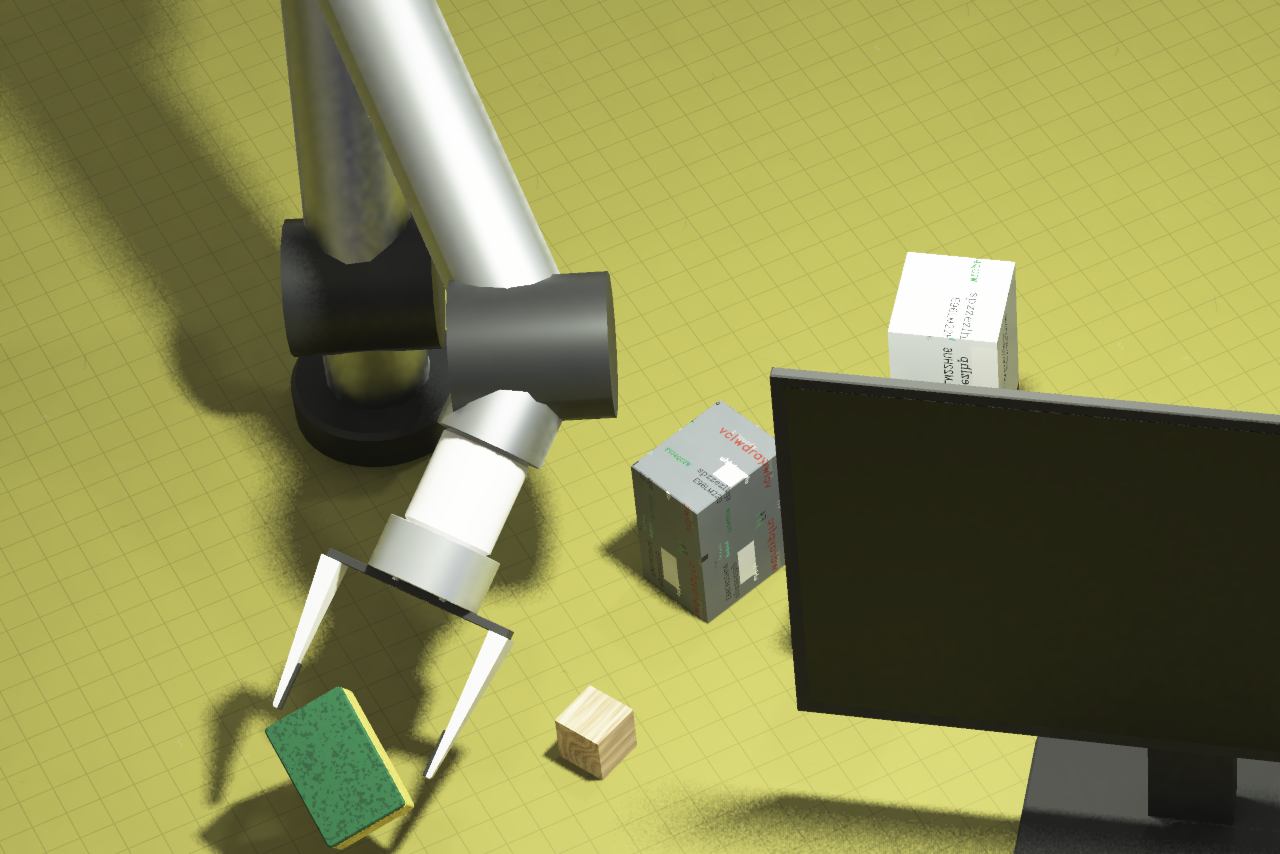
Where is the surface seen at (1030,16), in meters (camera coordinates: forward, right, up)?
(3.874, 0.299, 0.314)

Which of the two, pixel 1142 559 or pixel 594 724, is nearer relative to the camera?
pixel 1142 559

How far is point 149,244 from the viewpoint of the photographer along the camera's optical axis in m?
3.775

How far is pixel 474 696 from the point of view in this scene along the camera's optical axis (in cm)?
330.2

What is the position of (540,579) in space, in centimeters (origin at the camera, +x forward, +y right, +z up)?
(351.6, -6.9, -10.6)

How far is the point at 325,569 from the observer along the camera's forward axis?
10.890 feet

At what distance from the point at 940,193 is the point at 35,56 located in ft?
2.374

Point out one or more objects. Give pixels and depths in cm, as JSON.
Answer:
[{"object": "cube", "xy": [596, 732], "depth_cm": 336.8}]

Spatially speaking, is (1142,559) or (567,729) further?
(567,729)

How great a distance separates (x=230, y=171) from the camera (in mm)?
3823

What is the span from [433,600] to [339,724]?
0.333ft

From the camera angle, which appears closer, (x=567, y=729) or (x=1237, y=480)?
(x=1237, y=480)

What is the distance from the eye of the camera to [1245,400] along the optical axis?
358.1 centimetres

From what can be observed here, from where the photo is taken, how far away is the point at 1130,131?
148.74 inches

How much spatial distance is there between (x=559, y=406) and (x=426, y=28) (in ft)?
0.902

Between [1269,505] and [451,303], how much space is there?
572 millimetres

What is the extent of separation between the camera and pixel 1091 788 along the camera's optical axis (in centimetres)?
333.8

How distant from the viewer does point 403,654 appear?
347.8 cm
